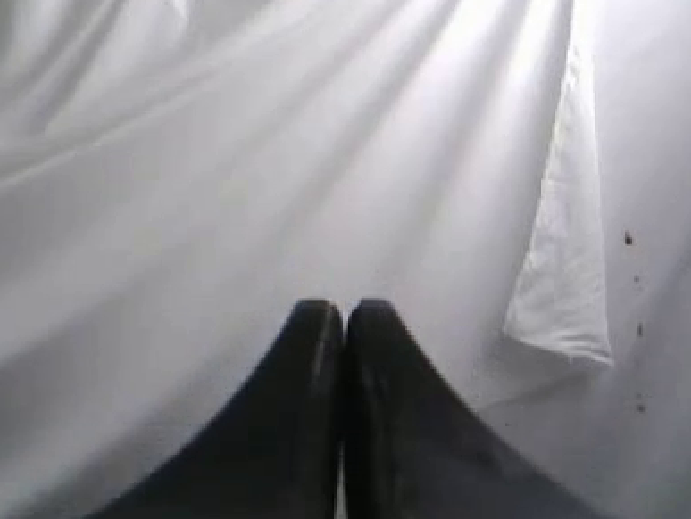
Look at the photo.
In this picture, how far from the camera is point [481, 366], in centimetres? 136.3 cm
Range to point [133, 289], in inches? 56.1 in
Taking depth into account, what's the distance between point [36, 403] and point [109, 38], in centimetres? 60.5 cm
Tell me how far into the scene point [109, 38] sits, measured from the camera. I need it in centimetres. 139.3 cm
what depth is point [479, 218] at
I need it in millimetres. 1325 mm
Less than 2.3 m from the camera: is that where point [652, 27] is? Yes
